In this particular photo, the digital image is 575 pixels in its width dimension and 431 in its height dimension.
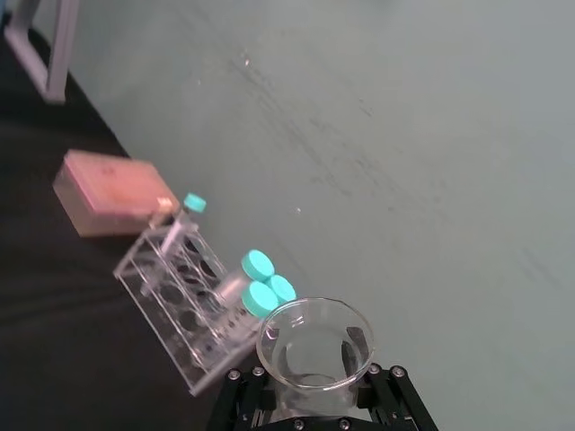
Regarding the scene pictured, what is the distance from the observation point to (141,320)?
0.370m

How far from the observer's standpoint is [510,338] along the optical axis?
584mm

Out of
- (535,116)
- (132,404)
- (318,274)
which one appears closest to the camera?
(132,404)

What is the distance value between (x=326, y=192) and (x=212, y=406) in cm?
46.1

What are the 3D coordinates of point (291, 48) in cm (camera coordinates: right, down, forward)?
(0.9, -35.0, 73.5)

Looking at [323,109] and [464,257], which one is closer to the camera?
[464,257]

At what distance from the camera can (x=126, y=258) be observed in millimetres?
374

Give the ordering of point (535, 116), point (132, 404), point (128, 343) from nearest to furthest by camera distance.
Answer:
point (132, 404) → point (128, 343) → point (535, 116)

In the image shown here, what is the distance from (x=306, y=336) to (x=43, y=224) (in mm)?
349

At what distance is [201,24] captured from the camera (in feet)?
2.759

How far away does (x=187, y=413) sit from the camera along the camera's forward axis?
334 millimetres

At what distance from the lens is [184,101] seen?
2.876 feet

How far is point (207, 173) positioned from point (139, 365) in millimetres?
577

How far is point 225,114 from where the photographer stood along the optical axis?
82.2 centimetres

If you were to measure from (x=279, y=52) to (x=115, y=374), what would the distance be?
0.669 m

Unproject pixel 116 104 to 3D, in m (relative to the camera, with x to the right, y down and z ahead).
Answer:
(-0.485, -0.318, 0.998)

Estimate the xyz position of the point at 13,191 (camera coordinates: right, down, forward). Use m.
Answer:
(-0.293, -0.026, 0.376)

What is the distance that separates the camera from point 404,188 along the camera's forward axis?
646mm

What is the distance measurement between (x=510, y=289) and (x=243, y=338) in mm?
476

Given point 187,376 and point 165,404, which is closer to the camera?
point 165,404

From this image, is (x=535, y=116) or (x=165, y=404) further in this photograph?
(x=535, y=116)

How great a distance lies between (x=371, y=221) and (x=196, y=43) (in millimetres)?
599

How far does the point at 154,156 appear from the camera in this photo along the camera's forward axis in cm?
93.7
